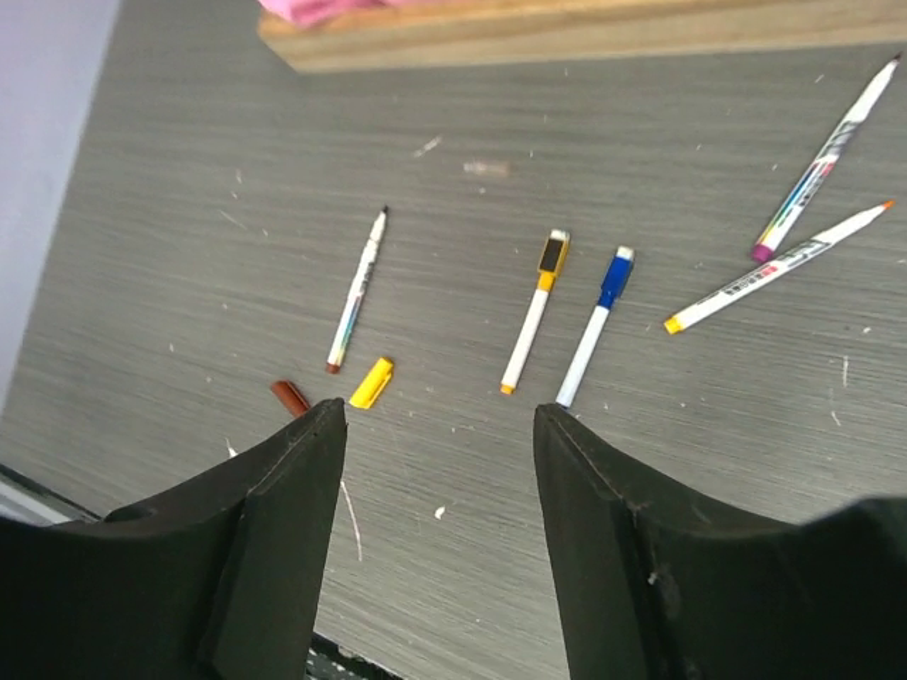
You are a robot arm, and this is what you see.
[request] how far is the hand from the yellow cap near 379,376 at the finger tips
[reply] 259 mm.
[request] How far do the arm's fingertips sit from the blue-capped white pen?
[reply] 235 mm.
